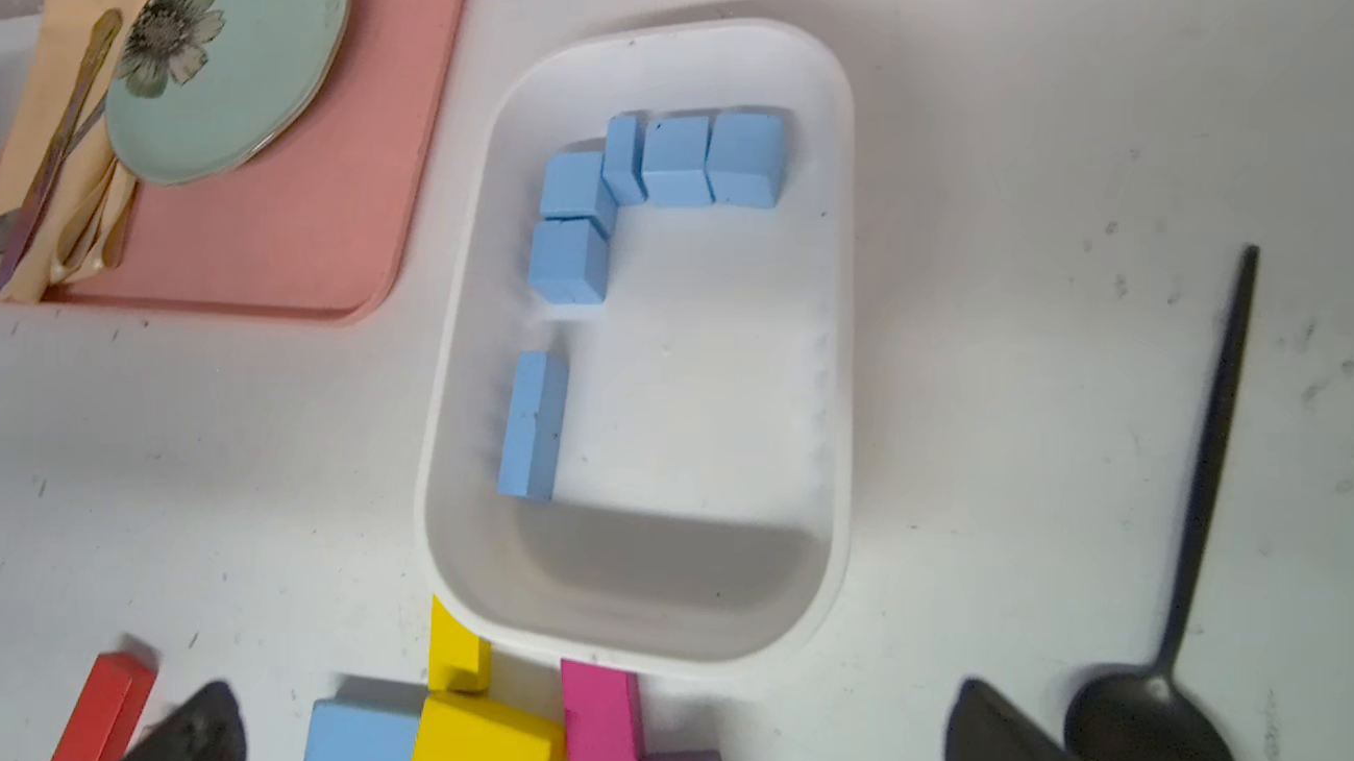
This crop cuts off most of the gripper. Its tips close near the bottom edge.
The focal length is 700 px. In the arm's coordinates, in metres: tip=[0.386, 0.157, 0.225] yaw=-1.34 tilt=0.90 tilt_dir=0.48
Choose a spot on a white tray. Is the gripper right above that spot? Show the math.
White tray: pixel (673, 565)
Where the gripper would land: (732, 671)
Offset right in the image ≈ -0.030 m
Offset up in the image ≈ 0.036 m
Image right, in the arm's axes = (cos(yaw), sin(yaw)) = (cos(-1.34), sin(-1.34)) = (0.229, -0.973)
Image up, in the arm's axes = (-sin(yaw), cos(yaw)) = (0.973, 0.229)
Move = offset right * image right + offset up * image up = -0.030 * (0.229, -0.973) + 0.036 * (0.973, 0.229) = (0.028, 0.037) m
Goal = tip + move = (0.386, 0.157) + (0.028, 0.037) = (0.414, 0.194) m
Distance to move = sqrt(0.028^2 + 0.037^2) = 0.046 m
Lined up (within 0.02 m)? 0.046 >= 0.02, so no
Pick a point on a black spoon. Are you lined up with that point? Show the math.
Black spoon: pixel (1146, 738)
Where the gripper would land: (732, 671)
Offset right in the image ≈ 0.127 m
Offset up in the image ≈ -0.019 m
Image right, in the arm's axes = (cos(yaw), sin(yaw)) = (cos(-1.34), sin(-1.34)) = (0.229, -0.973)
Image up, in the arm's axes = (-sin(yaw), cos(yaw)) = (0.973, 0.229)
Move = offset right * image right + offset up * image up = 0.127 * (0.229, -0.973) + (-0.019) * (0.973, 0.229) = (0.011, -0.128) m
Goal = tip + move = (0.386, 0.157) + (0.011, -0.128) = (0.397, 0.029) m
Distance to move = sqrt(0.011^2 + (-0.128)^2) = 0.128 m
Lined up (within 0.02 m)? 0.128 >= 0.02, so no
